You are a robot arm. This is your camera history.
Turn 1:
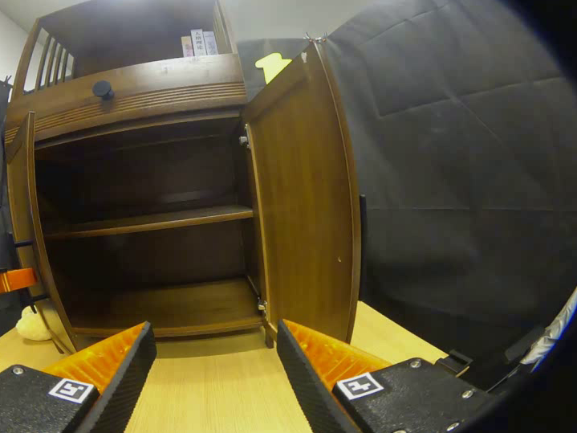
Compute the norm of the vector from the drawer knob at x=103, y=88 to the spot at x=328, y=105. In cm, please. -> 40.8
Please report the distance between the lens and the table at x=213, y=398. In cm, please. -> 37.4
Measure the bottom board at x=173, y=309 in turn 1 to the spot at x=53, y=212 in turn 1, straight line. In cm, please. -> 45.3
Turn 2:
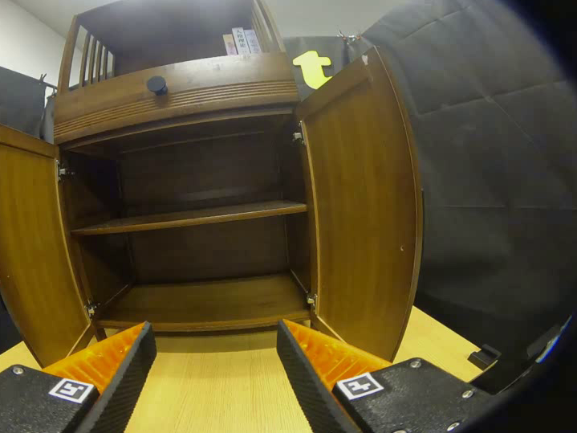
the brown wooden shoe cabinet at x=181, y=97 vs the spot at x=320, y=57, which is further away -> spot at x=320, y=57
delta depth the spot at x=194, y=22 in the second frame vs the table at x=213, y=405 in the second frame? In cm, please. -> 23.7
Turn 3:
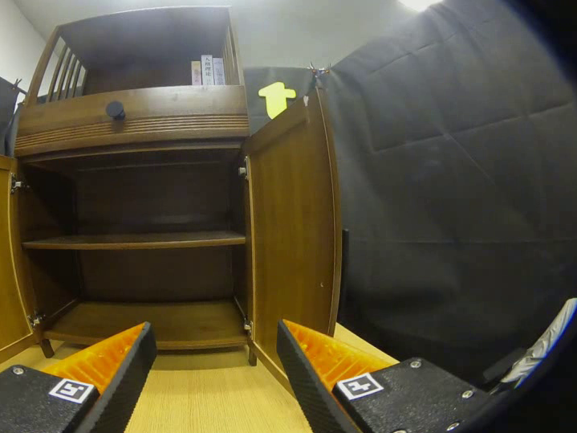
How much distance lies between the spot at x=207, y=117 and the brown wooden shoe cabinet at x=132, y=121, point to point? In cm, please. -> 16.1
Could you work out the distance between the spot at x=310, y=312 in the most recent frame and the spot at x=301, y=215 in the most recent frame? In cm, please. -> 14.6
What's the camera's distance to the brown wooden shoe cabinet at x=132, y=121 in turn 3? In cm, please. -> 42.7
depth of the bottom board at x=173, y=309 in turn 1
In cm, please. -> 58.4
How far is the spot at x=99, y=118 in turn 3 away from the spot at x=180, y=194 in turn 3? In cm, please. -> 41.2
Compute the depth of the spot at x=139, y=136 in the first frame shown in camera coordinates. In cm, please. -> 48.0
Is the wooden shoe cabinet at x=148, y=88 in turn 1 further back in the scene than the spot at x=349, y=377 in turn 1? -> yes
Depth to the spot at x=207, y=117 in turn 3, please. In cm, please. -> 48.6
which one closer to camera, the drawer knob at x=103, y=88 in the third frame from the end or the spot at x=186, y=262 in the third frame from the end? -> drawer knob at x=103, y=88 in the third frame from the end
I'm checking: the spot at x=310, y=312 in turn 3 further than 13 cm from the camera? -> yes
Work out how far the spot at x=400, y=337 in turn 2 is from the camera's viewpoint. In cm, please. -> 27.3
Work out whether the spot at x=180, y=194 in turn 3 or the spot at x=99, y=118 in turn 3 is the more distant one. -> spot at x=180, y=194 in turn 3
